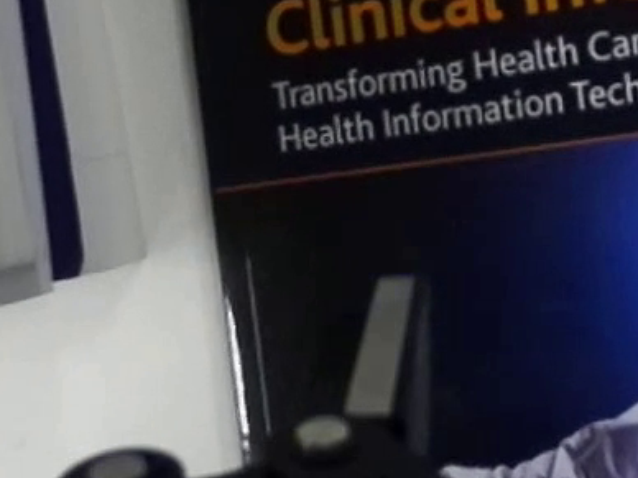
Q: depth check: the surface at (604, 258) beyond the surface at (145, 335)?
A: no
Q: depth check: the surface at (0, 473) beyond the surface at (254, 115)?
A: yes
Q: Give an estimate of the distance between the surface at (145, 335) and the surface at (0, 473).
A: 49 mm
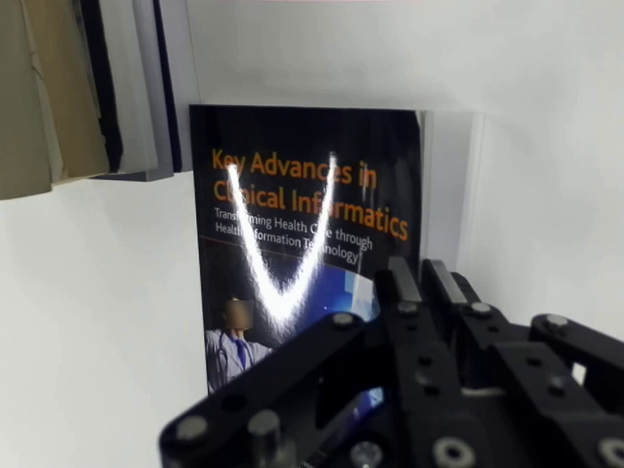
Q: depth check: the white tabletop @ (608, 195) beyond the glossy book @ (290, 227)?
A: no
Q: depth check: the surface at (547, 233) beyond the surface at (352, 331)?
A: yes
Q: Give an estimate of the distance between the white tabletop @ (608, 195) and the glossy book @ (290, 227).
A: 140 mm
